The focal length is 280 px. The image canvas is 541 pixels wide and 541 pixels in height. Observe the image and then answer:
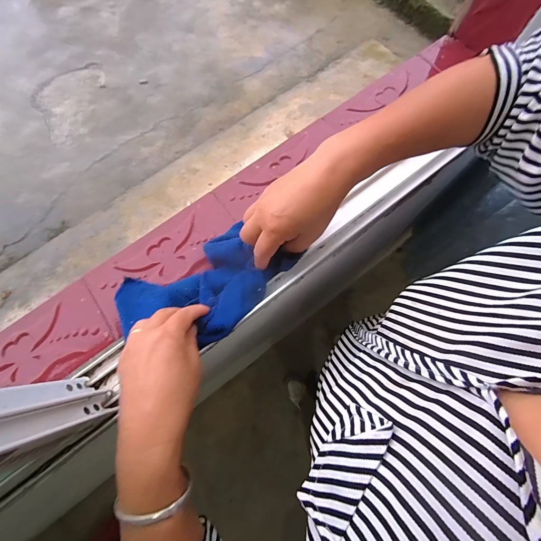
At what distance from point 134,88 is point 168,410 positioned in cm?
211.6

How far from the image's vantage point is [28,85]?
1836 mm

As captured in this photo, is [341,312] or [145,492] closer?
[145,492]

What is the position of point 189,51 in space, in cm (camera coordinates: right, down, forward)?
(-53.3, -144.1, 183.6)

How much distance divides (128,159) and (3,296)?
0.956 meters

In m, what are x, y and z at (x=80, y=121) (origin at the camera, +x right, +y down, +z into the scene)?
(-1.184, -0.927, 1.735)

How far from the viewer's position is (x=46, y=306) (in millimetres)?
346

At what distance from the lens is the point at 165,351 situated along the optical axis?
233mm

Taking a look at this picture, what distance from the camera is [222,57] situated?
1840 millimetres

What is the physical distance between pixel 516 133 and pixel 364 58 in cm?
193.5

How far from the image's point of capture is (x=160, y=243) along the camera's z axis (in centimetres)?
36.6

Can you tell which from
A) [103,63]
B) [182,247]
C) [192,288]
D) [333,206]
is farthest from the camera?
[103,63]

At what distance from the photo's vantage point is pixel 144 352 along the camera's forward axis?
0.231 m

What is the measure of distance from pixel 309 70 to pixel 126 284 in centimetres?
201.0

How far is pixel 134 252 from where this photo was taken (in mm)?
364

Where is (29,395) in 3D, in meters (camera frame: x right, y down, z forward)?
(-0.200, 0.104, 0.231)

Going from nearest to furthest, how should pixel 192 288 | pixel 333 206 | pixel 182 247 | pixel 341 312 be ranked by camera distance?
1. pixel 333 206
2. pixel 192 288
3. pixel 182 247
4. pixel 341 312

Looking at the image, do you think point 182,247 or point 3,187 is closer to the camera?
point 182,247

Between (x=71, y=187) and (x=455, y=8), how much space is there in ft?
8.205

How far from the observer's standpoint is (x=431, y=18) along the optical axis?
1.761m

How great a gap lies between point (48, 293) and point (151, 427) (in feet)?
5.029

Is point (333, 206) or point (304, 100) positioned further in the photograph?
point (304, 100)

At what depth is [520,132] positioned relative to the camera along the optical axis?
240mm
